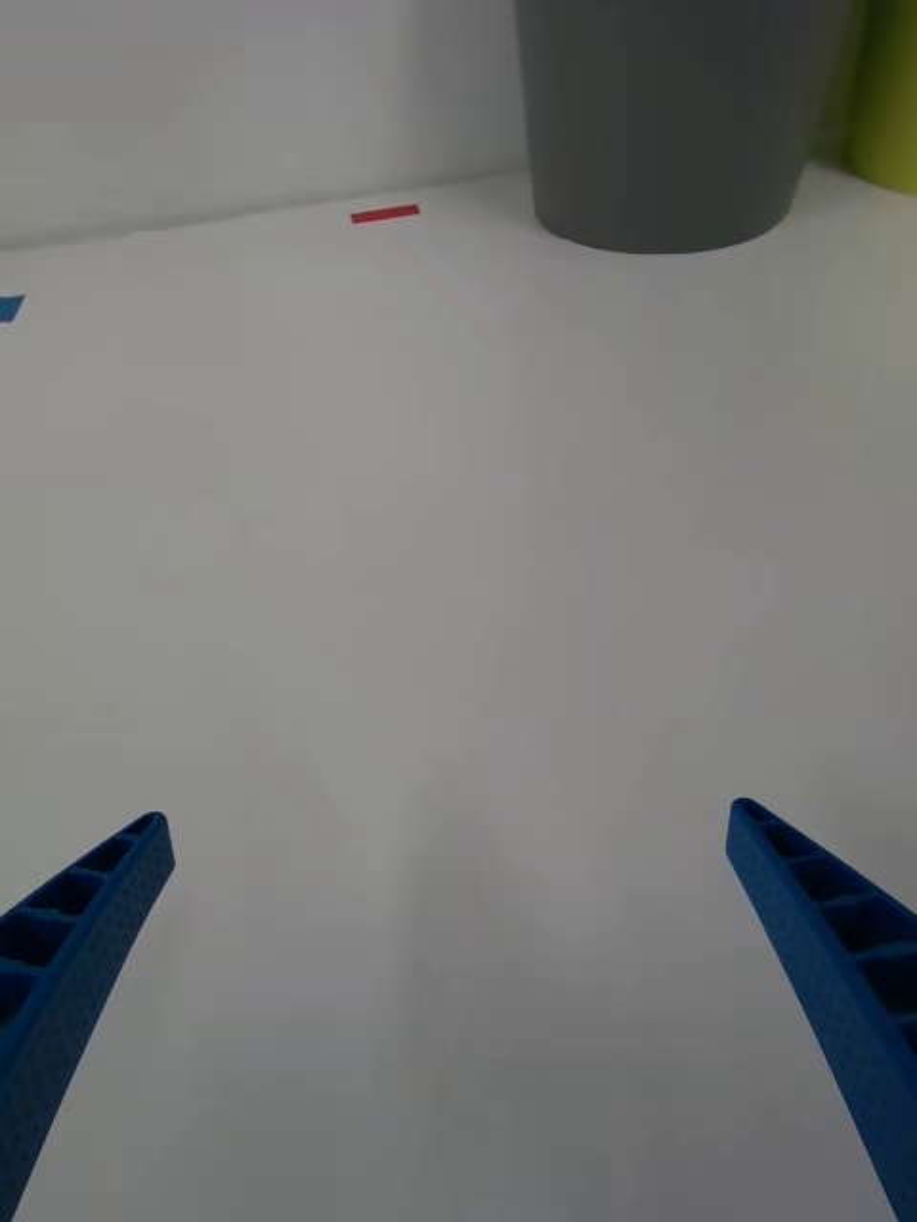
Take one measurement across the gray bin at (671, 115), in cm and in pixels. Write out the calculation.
True size: about 15.8 cm
Opposite edges: (526, 126), (816, 126)
Size in the image = 816 - 526 = 290 px
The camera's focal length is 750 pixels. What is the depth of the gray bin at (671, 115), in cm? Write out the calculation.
Depth = focal length * true size / size in the image = 750 * 15.8 / 290 = 40.9 cm
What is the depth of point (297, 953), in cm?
17.2
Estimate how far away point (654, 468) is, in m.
0.286
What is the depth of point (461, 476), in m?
0.293
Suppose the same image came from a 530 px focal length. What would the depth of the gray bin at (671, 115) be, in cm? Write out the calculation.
Depth = focal length * true size / size in the image = 530 * 15.8 / 290 = 28.9 cm
